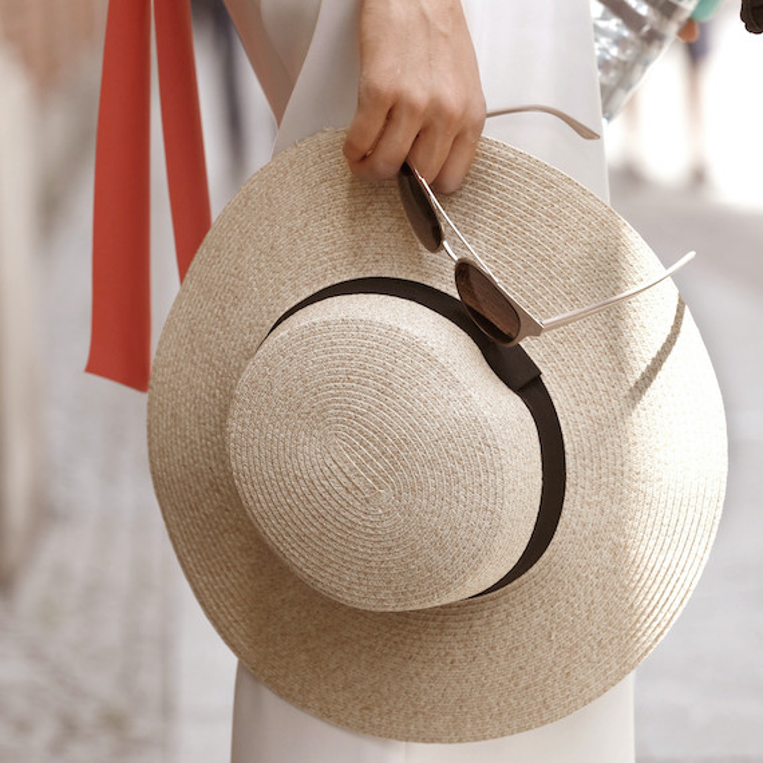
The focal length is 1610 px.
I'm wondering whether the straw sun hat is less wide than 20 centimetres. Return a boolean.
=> False
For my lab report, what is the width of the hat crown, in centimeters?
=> ~16.0 centimetres
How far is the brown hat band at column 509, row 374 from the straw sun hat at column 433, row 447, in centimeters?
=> ~7.0 centimetres
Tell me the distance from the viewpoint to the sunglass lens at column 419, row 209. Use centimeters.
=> ~94.7 centimetres
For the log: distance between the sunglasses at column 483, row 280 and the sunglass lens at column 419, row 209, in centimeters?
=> ~6.4 centimetres
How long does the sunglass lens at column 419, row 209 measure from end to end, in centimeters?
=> ~5.3 centimetres
